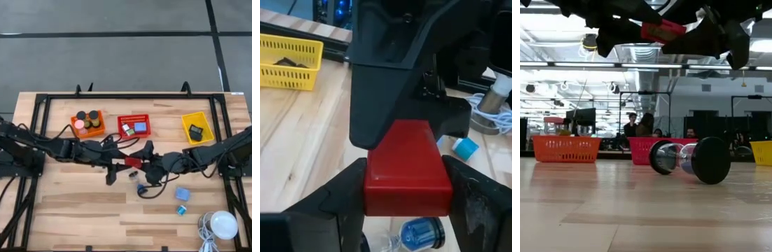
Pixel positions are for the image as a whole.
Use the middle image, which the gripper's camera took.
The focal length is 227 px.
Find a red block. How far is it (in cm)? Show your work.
Pixel: (406, 169)
Endpoints: (366, 168), (445, 168)
Size in pixels = 445 − 366 = 79 px
Real size ≈ 3.3 cm
Depth = focal length × real size / size in pixels = 227 × 3.3 / 79 = 9.5 cm
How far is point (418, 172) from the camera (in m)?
0.095
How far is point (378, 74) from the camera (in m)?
0.097
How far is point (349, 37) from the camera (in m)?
0.638
